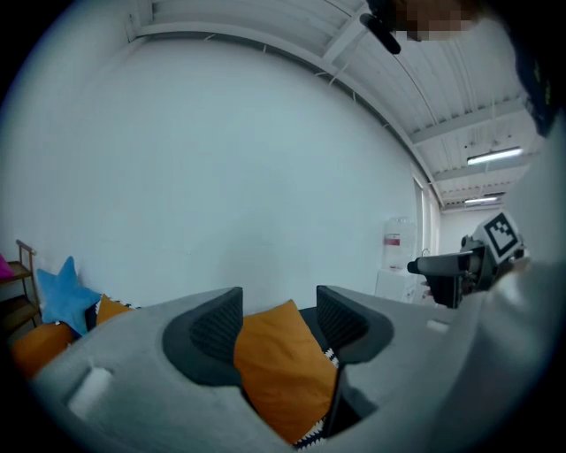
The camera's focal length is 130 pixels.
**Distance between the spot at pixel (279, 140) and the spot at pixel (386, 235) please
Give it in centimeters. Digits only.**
117.3

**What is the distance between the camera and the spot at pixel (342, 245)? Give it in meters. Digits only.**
0.841

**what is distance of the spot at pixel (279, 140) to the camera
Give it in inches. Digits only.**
27.5

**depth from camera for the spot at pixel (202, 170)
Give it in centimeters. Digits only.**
53.5

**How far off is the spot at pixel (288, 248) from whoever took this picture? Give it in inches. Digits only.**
27.0

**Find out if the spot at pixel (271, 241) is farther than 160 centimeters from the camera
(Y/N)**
N

